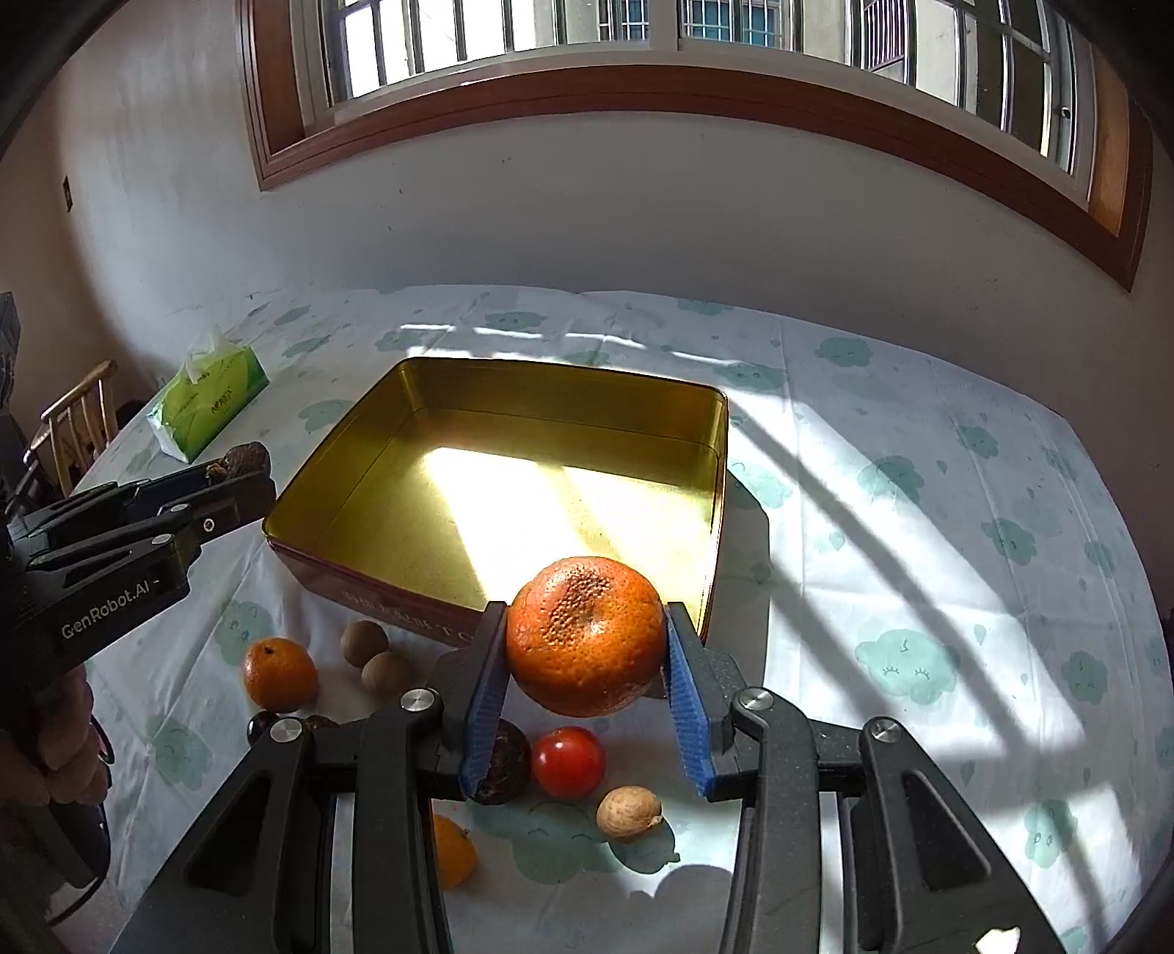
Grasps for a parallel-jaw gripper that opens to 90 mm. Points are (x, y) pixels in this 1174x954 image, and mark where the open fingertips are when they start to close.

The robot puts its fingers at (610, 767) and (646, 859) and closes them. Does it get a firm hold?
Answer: No

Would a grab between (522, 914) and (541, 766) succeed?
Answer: No

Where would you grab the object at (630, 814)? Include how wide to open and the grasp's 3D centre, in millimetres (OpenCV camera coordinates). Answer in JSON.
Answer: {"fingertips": [[547, 853], [704, 771]], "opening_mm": 74, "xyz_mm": [18, 129, 151]}

